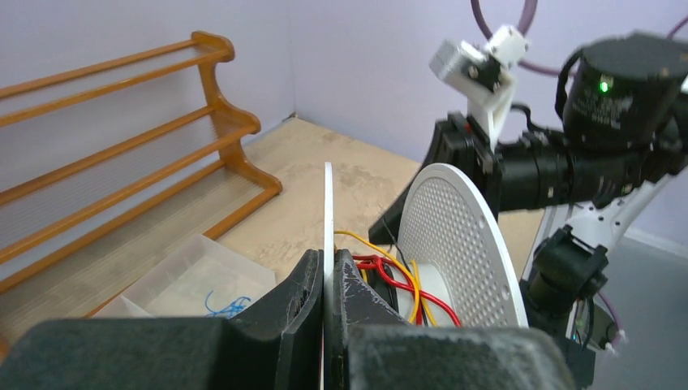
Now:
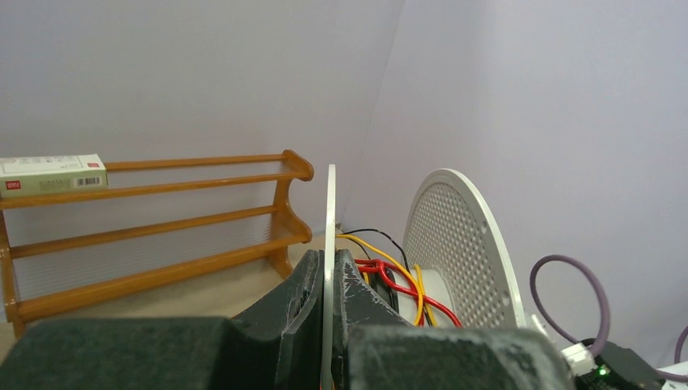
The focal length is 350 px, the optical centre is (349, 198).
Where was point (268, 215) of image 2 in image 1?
[206, 117]
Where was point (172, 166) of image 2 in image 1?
[53, 82]
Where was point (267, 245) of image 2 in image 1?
[217, 143]
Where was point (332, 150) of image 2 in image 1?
[253, 25]
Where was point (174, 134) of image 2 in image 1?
[37, 43]
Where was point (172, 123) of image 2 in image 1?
[26, 28]
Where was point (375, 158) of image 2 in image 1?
[306, 22]
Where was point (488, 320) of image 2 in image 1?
moved
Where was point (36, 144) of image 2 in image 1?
out of view
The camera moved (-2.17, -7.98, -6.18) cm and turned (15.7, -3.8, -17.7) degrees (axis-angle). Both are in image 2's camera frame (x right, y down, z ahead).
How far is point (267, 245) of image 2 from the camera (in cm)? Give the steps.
Match in image 1: (217, 143)
Lens distortion: small
Without the rotation = (217, 143) rotated by (-15.7, 3.8, 17.7) degrees = (252, 206)
Parallax in y = 206 − 245 = -39 px
Pixels from centre = 206 − 198 = 8 px
Depth = (focal length × move down − pixels from centre × move ahead) ÷ parallax = (350 × (-7.98) − 8 × (-6.18)) ÷ (-39) = (-2793 − (-49.44)) ÷ (-39) = -2743.56 ÷ (-39) = 70.3 cm
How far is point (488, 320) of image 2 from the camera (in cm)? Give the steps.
Match in image 1: it moved, so can't triangulate
Estimated depth ≈ 13.8 cm
